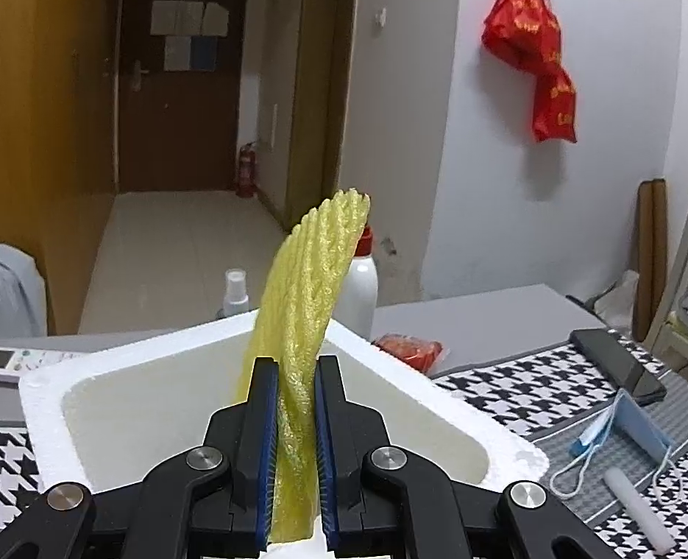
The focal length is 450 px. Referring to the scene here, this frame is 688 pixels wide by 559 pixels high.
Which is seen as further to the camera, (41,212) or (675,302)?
(675,302)

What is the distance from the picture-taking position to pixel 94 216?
7.395 ft

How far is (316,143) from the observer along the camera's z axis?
9.167ft

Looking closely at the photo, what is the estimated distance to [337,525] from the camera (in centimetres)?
6.9

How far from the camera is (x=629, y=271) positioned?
2048 millimetres

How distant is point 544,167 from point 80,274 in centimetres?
203.8

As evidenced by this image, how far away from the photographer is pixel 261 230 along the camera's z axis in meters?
3.06

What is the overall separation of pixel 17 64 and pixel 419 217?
1415 millimetres

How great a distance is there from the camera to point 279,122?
3.05m

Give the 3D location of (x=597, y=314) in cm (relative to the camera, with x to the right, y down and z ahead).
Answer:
(119.2, 17.5, 188.9)

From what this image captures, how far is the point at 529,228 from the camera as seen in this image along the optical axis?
174.7 cm

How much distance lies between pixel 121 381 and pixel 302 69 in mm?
2764

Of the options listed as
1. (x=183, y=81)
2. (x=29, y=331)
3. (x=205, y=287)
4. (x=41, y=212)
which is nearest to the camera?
(x=29, y=331)

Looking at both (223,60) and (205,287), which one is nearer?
(205,287)

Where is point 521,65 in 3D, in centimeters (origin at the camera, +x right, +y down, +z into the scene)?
(62.7, -71.6, 134.7)

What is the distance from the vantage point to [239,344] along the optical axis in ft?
0.80

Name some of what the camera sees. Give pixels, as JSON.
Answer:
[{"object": "yellow ribbed foam net sleeve", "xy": [302, 300]}]

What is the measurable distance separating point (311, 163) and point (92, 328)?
1.72 m
